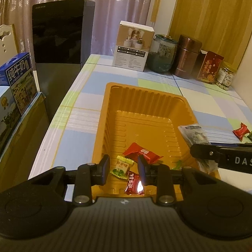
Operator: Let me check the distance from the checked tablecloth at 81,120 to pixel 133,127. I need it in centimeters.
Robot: Approx. 12.4 cm.
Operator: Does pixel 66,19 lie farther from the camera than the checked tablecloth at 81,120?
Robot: Yes.
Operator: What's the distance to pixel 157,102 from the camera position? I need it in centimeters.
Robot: Approx. 36.7 cm.
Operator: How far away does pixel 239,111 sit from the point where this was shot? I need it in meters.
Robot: Approx. 0.526 m.
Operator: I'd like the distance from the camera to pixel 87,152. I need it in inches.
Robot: Approx. 10.8 in.
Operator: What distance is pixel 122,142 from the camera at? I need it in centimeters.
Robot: Approx. 30.6 cm.
